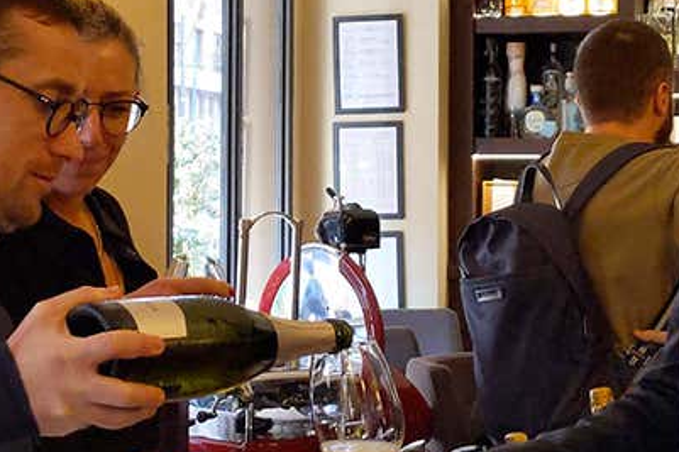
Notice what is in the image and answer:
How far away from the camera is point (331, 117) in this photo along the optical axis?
217 inches

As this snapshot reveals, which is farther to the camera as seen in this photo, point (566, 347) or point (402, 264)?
point (402, 264)

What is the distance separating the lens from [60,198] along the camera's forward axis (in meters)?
2.20

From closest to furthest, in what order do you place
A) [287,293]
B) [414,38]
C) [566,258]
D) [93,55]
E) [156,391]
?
[156,391]
[93,55]
[566,258]
[287,293]
[414,38]

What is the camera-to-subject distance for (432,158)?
5.40m

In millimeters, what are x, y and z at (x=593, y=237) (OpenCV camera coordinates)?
(525, 24, 2968)

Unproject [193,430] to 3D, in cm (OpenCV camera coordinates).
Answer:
(-25, 35, 244)

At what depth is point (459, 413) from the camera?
378cm

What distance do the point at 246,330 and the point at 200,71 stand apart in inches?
133

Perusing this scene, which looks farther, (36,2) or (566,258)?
(566,258)

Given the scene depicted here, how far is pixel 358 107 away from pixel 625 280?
104 inches

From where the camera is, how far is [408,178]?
543 centimetres

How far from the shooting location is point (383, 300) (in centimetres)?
547

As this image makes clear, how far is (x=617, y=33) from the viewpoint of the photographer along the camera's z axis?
3100mm

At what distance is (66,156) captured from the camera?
4.98 ft

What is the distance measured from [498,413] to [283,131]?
2.61 m

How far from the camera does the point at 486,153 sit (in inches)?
217

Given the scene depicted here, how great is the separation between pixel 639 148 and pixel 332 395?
5.34 ft

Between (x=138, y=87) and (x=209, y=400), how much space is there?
0.56 metres

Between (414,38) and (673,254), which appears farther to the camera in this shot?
(414,38)

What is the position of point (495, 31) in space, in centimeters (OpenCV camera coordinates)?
(60, -75, 549)

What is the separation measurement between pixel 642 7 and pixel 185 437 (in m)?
3.67

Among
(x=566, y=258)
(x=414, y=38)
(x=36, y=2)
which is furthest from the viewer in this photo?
(x=414, y=38)
